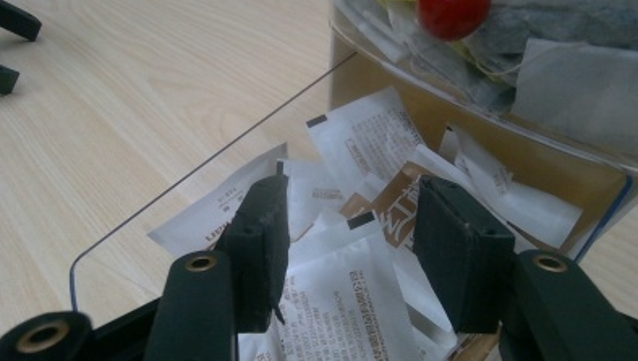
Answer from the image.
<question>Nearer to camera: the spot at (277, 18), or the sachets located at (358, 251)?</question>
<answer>The sachets located at (358, 251).</answer>
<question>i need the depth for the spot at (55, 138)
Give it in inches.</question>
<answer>About 9.9 inches.</answer>
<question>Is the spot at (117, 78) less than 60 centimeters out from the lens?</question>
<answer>Yes.</answer>
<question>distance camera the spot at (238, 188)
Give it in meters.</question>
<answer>About 0.155 meters.</answer>
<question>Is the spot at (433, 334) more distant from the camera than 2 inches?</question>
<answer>Yes.</answer>
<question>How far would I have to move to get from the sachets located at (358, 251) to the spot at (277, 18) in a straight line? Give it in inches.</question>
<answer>About 13.3 inches.</answer>
